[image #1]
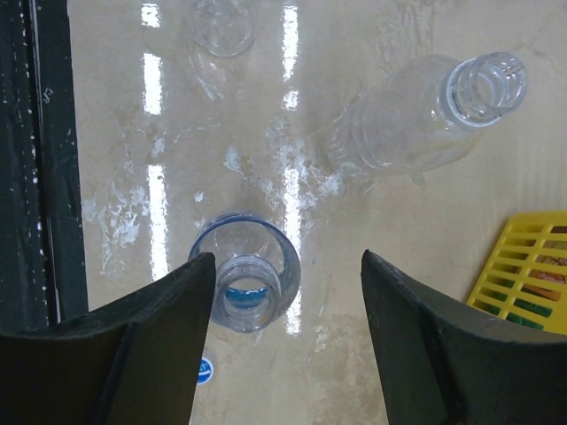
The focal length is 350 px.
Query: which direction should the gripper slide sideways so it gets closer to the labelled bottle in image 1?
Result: right
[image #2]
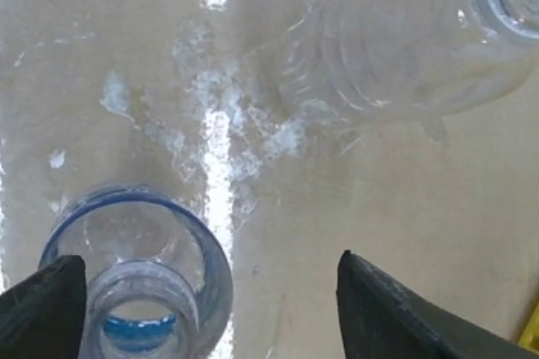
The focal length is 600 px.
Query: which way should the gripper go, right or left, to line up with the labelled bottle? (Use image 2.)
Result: right
